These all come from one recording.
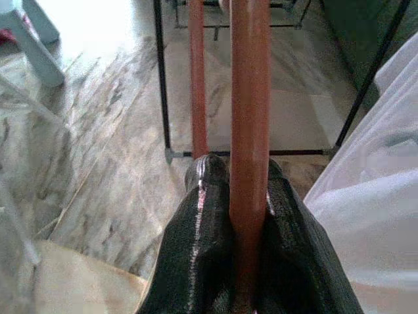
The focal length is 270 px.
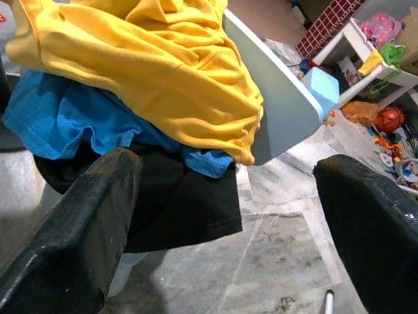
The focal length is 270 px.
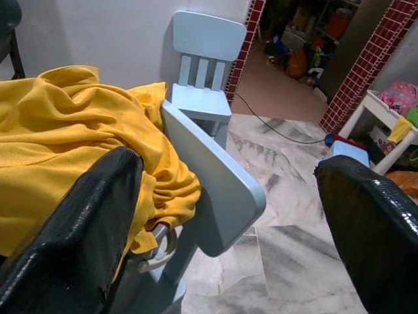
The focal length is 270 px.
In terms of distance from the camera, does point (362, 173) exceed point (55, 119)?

No.

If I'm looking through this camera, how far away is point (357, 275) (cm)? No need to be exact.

8 cm.

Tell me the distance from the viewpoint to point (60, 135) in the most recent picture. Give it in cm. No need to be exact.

32 cm.

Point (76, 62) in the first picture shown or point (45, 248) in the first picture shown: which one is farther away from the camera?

Point (76, 62) in the first picture shown.

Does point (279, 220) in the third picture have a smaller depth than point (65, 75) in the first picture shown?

No.

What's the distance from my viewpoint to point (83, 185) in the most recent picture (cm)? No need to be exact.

7 cm.

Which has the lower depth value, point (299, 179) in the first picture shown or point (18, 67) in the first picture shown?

Point (299, 179) in the first picture shown.

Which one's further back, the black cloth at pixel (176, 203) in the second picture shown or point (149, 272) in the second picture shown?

Point (149, 272) in the second picture shown.

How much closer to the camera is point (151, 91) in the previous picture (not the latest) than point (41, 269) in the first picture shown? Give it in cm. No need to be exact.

44 cm.

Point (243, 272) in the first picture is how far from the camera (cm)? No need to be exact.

6 cm.

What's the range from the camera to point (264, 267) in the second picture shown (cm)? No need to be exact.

98 cm.

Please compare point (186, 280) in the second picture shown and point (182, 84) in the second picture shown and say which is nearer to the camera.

Point (182, 84) in the second picture shown.

